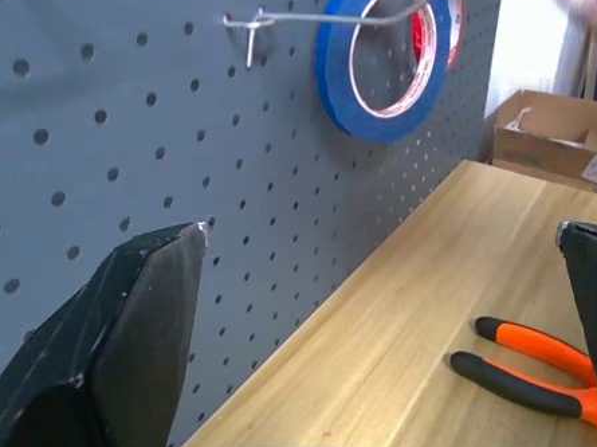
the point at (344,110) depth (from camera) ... 34.2 centimeters
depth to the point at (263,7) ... 27.3 centimeters
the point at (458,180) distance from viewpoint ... 57.3 centimeters
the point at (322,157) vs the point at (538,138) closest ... the point at (322,157)
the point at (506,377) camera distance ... 32.8 centimeters
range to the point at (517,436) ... 31.6 centimeters
